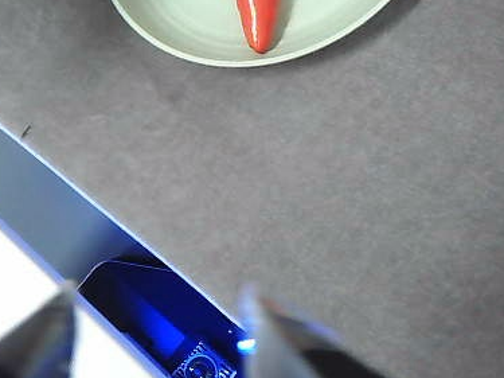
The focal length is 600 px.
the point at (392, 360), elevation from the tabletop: 0.000 m
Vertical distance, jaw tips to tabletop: 0.200 m
